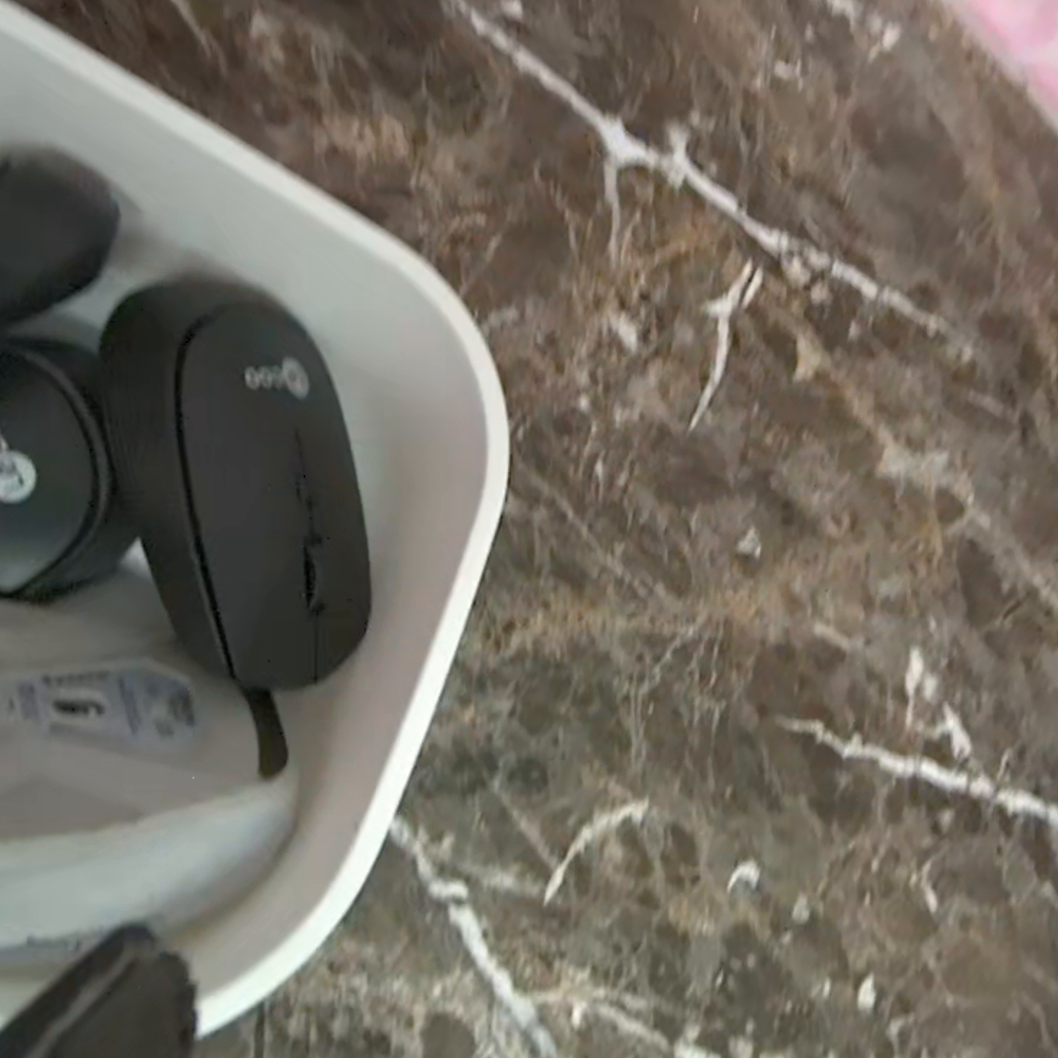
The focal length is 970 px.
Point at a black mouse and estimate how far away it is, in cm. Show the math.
Position in the image: (229, 435)
Edge pixels: (192, 278), (287, 689)
Apparent size = √((287 - 192)² + (689 - 278)²) = 422 px
Physical size ≈ 9.6 cm
Distance from the camera = focal length · physical size / apparent size = 970 · 9.6 / 422 = 22.1 cm
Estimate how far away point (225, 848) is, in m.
0.201
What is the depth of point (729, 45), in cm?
39.6
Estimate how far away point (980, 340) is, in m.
0.429
